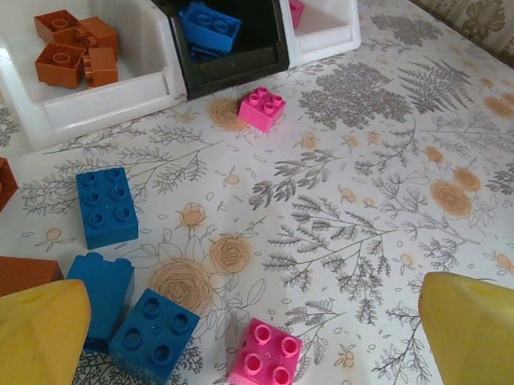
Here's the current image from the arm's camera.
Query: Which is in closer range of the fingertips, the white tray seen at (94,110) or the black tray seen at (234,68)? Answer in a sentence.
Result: In the comparison of the white tray seen at (94,110) and the black tray seen at (234,68), the gripper's nearest is the white tray.
